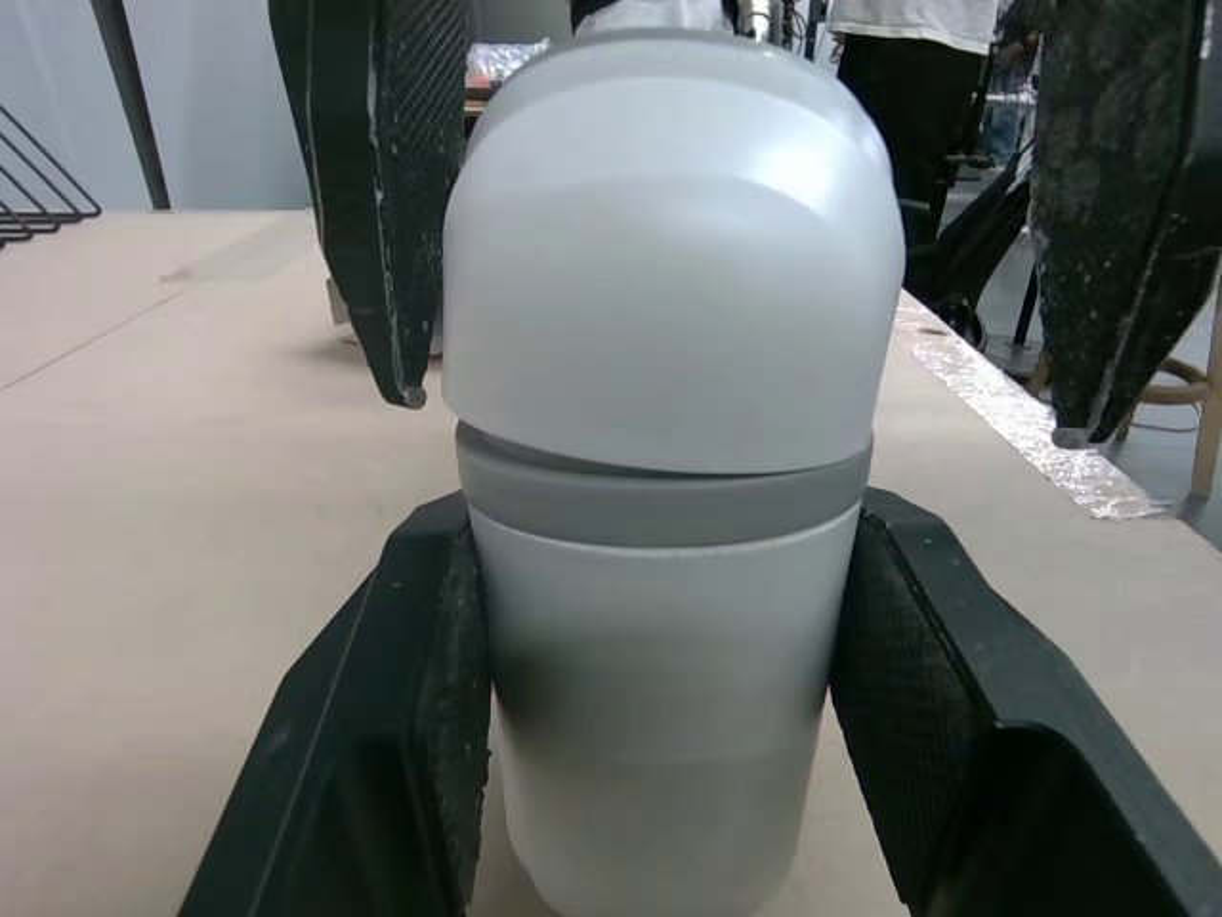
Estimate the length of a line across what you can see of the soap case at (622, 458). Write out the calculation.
Physical span ≈ 4.0 cm
Edge pixels: (457, 458), (869, 458)
Span in pixels = 869 − 457 = 412 px
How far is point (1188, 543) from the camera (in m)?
0.20
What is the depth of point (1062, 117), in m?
0.08
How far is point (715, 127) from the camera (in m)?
0.06
